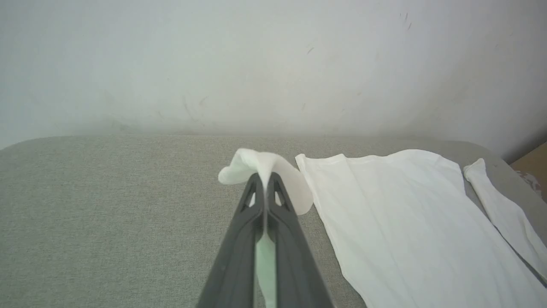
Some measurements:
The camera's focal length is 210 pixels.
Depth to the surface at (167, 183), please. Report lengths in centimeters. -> 29.7 cm
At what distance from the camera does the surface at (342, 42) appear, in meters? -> 0.383 m
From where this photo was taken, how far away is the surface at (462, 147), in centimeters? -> 51.1 cm
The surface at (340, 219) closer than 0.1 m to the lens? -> no
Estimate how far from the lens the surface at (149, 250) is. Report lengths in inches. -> 9.1 in
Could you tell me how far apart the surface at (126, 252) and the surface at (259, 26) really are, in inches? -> 14.4 in
